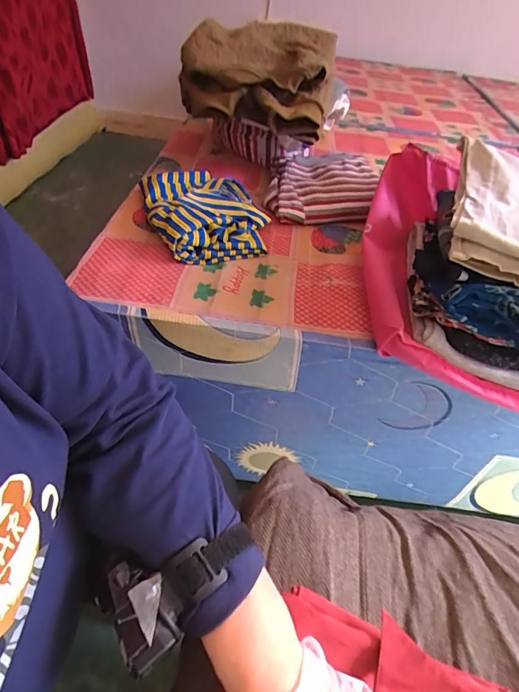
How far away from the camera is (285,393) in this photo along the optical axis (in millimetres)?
616

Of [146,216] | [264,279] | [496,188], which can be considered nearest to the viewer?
[496,188]

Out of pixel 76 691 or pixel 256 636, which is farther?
pixel 76 691

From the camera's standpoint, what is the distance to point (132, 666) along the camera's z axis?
27.3 centimetres

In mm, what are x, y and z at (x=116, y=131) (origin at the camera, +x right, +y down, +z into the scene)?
(-747, -1122, 2147)

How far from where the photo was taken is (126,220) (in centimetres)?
71.7

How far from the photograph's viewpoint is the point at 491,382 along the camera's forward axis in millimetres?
507

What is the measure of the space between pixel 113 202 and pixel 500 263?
1593mm

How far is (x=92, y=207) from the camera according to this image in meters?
1.690

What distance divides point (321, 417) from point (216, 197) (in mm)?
412

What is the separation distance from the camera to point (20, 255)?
24.6 centimetres

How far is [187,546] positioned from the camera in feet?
0.988

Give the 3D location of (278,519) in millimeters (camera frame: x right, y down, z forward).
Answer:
(20, 185, 440)

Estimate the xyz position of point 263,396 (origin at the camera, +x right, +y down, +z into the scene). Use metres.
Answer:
(0.006, 0.077, 0.625)

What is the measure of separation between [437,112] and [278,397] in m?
1.147

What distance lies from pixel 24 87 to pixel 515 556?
2.059 m

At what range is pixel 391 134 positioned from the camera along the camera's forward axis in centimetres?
108.2

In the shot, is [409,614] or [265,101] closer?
[409,614]

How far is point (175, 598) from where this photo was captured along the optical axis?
302 mm

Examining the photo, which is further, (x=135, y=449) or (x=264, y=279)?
(x=264, y=279)

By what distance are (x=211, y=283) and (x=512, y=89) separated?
1.542 meters

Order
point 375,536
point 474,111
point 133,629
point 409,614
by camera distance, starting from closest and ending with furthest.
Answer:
point 133,629 → point 409,614 → point 375,536 → point 474,111

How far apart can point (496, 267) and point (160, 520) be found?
42.8 centimetres
